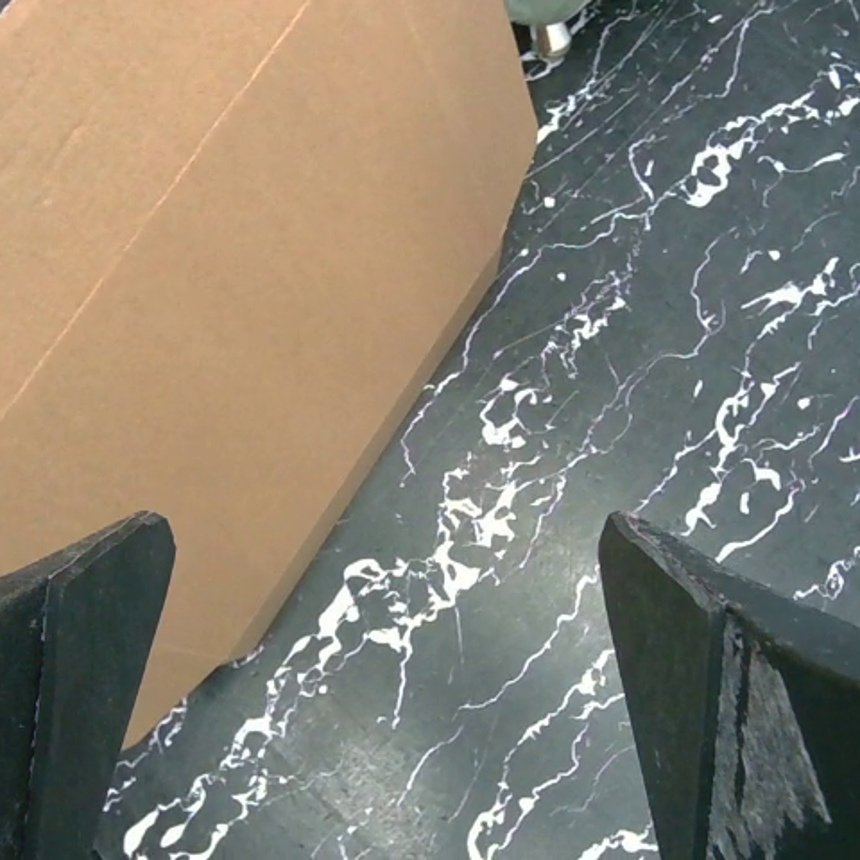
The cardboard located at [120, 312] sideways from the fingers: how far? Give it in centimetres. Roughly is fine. Probably 8 cm to the left.
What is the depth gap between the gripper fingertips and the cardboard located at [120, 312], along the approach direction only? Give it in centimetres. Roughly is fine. Roughly 10 cm.
